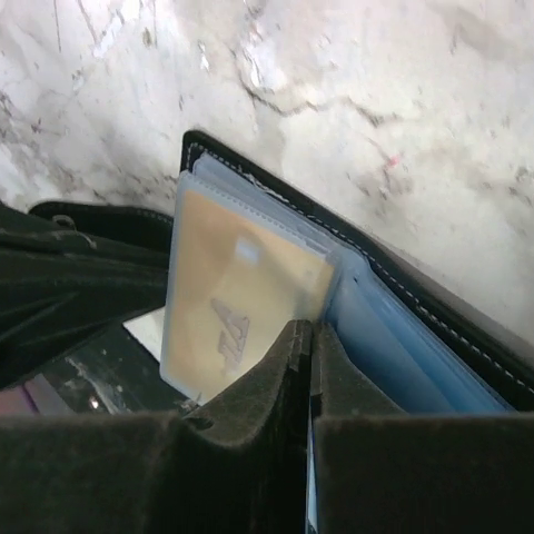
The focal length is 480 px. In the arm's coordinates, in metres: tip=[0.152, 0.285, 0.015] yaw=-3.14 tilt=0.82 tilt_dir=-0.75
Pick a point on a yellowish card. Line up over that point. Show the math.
Yellowish card: at (250, 283)
Spot straight below the gripper: (326, 323)
Gap right in the image ≈ -0.020 m
Gap up in the image ≈ 0.013 m
Image right, in the arm's axes = (cos(yaw), sin(yaw)) = (cos(-3.14), sin(-3.14)) = (-1.000, -0.002)
Image up, in the arm's axes = (-sin(yaw), cos(yaw)) = (0.002, -1.000)
Move = gap right × image right + gap up × image up = -0.020 × (-1.000, -0.002) + 0.013 × (0.002, -1.000) = (0.020, -0.013) m
Goal = tip + move = (0.152, 0.285) + (0.020, -0.013) = (0.172, 0.272) m
Length of the move = √(0.020² + (-0.013)²) = 0.024 m
Lined up to begin with (within 0.02 m)? 0.024 ≥ 0.02, so no
